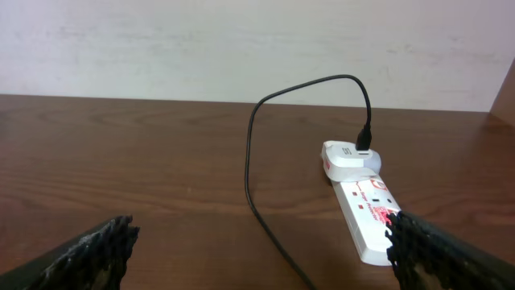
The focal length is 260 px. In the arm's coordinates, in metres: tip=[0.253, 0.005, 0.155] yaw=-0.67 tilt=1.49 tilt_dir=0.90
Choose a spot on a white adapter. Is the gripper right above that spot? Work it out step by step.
White adapter: pixel (346, 157)
Where the gripper would land: below the image
Offset right in the image ≈ 0.117 m
Offset up in the image ≈ 0.221 m
Image right, in the arm's axes = (cos(yaw), sin(yaw)) = (cos(-0.67), sin(-0.67)) = (0.784, -0.621)
Image up, in the arm's axes = (-sin(yaw), cos(yaw)) = (0.621, 0.784)
Move = offset right × image right + offset up × image up = 0.117 × (0.784, -0.621) + 0.221 × (0.621, 0.784) = (0.229, 0.101) m
Target = tip + move = (0.253, 0.005) + (0.229, 0.101) = (0.482, 0.106) m
Distance to move = √(0.229² + 0.101²) = 0.250 m
Lined up (within 0.02 m)? 0.250 ≥ 0.02, so no
